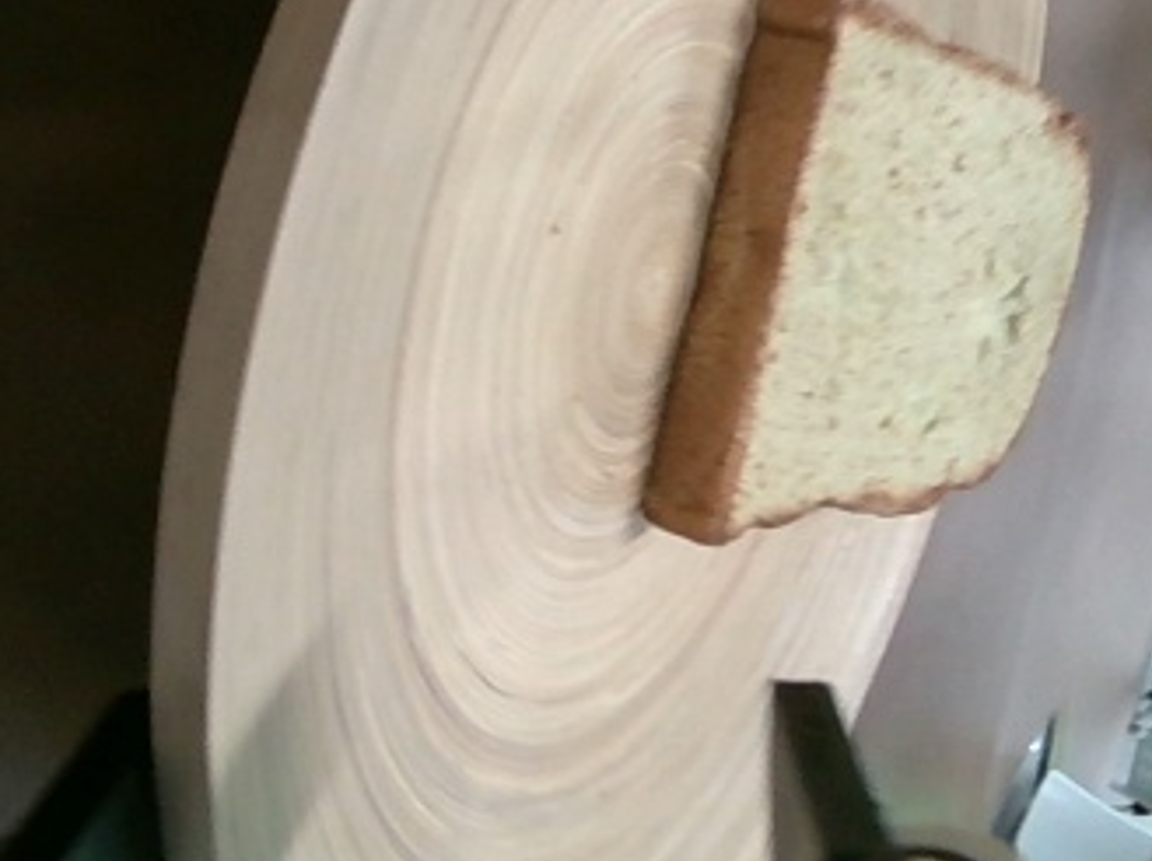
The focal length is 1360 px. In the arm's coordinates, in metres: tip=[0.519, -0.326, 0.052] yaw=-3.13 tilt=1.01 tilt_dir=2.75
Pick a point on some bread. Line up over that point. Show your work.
Bread: at (891, 267)
Spot straight below the gripper: (354, 675)
Gap right in the image ≈ 0.173 m
Gap up in the image ≈ -0.011 m (as if seen from straight overhead; perspective puts the point's pixel above the landing spot)
Image right, in the arm's axes = (cos(yaw), sin(yaw)) = (cos(-3.13), sin(-3.13)) = (-1.000, -0.012)
Image up, in the arm's axes = (-sin(yaw), cos(yaw)) = (0.012, -1.000)
Move = gap right × image right + gap up × image up = 0.173 × (-1.000, -0.012) + (-0.011) × (0.012, -1.000) = (-0.173, 0.009) m
New position = tip + move = (0.519, -0.326) + (-0.173, 0.009) = (0.346, -0.317) m
Length of the move = √((-0.173)² + 0.009²) = 0.173 m
Lined up to begin with (within 0.02 m)? 0.173 ≥ 0.02, so no
